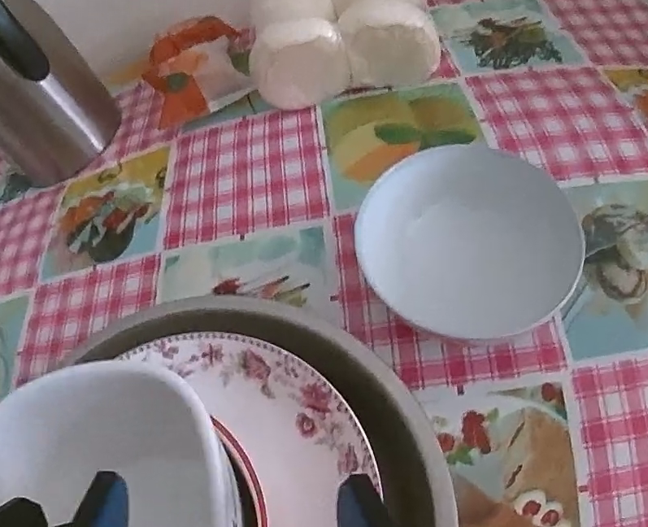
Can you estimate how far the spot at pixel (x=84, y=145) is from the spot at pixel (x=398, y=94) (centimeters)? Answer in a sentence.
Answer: The actual distance between the spot at pixel (x=398, y=94) and the spot at pixel (x=84, y=145) is close to 29.0 centimeters.
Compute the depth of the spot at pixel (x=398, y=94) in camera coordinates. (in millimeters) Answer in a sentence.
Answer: The camera sees the spot at pixel (x=398, y=94) at a depth of 380 millimeters.
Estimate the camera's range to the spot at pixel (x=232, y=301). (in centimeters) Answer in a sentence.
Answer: The estimated depth of the spot at pixel (x=232, y=301) from the camera is 24.2 centimeters.
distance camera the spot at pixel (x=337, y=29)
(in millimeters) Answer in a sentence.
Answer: The camera is separated from the spot at pixel (x=337, y=29) by 347 millimeters.
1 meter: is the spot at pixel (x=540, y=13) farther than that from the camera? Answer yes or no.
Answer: No.
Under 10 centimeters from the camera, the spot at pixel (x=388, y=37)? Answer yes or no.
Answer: No.
